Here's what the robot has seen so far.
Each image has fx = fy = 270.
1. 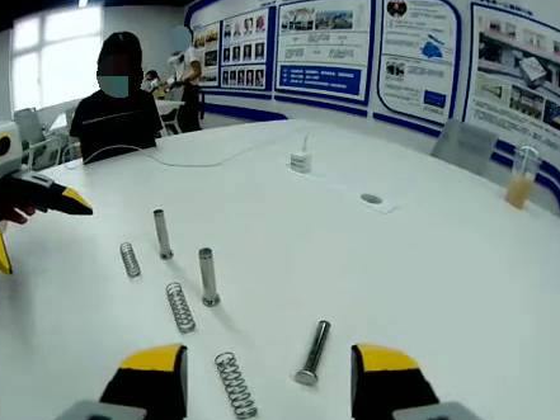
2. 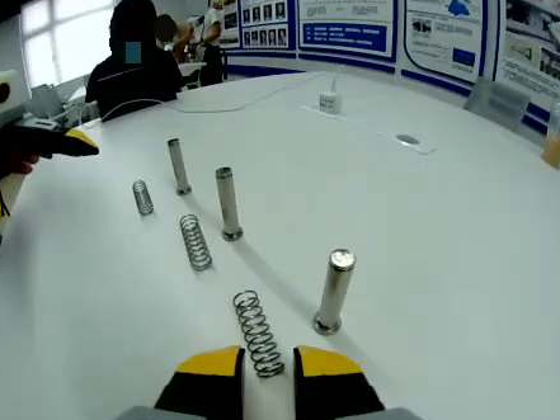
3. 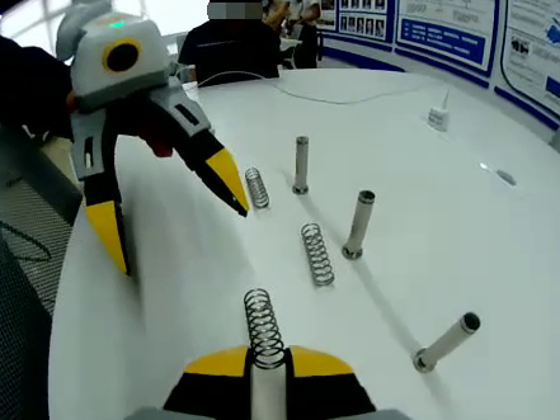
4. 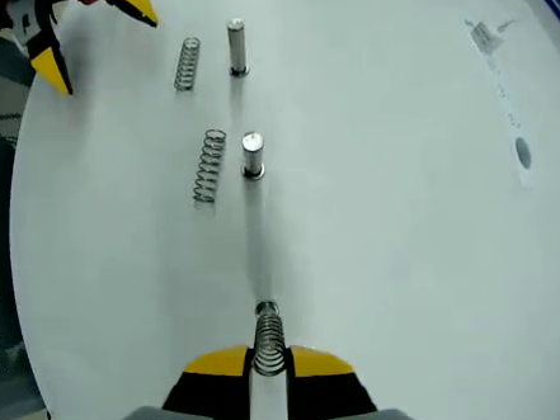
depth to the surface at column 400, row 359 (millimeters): 185
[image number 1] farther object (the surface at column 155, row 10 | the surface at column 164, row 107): surface at column 155, row 10
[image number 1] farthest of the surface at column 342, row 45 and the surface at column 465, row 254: surface at column 342, row 45
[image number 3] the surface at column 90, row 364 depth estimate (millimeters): 126
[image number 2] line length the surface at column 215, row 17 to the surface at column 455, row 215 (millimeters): 2515
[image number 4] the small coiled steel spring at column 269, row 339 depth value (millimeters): 124
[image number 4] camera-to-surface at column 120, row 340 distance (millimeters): 166
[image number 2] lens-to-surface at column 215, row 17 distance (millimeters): 1891
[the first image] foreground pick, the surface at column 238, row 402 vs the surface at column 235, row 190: surface at column 238, row 402
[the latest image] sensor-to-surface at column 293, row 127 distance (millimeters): 201
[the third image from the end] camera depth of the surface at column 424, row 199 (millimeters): 253
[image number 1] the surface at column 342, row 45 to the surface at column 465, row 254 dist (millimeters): 2328
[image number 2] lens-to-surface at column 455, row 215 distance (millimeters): 232
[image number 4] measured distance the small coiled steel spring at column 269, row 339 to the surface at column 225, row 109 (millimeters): 167
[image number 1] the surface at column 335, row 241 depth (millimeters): 335
